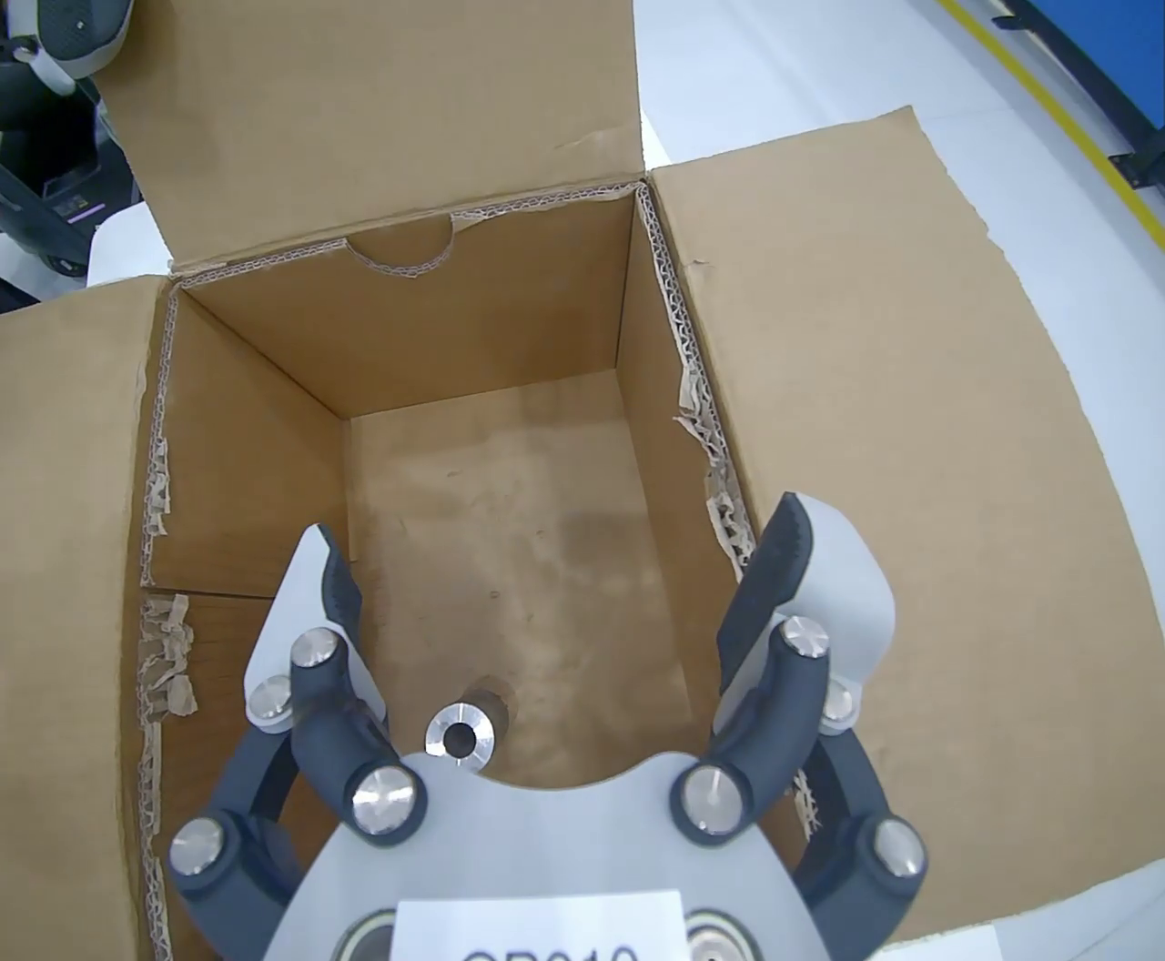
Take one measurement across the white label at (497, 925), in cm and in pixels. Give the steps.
True size ≈ 3.4 cm
Opposite edges: (395, 925), (685, 925)
Size in the image = 685 − 395 = 290 px
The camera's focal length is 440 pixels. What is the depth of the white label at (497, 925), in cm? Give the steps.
Distance from the camera = focal length × true size ÷ size in the image = 440 × 3.4 ÷ 290 = 5.2 cm
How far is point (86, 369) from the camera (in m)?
0.181
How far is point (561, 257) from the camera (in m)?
0.220
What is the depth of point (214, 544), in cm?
19.7
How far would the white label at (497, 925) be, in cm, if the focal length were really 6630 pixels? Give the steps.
Distance from the camera = focal length × true size ÷ size in the image = 6630 × 3.4 ÷ 290 = 77.7 cm
